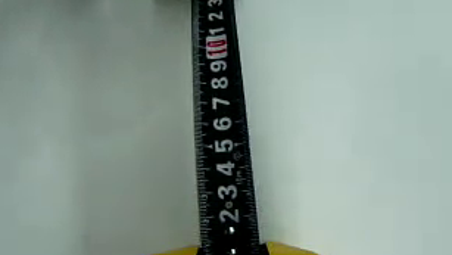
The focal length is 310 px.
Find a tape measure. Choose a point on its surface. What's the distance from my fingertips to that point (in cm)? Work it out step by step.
Where the fingertips would meet: pixel (244, 241), depth ≈ 12.5 cm
Tape measure: pixel (221, 133), depth ≈ 12.8 cm
Forward = object depth - fingertip depth = 12.8 - 12.5 = 0.3 cm
Right of the fingertips ≈ -1.0 cm
Down from the fingertips ≈ -4.8 cm
Distance = √(forward² + right² + down²) = √(0.3² + (-1.0)² + (-4.8)²) = 4.9 cm
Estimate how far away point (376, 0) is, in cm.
16.6
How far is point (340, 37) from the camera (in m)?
0.159
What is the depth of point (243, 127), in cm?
12.8
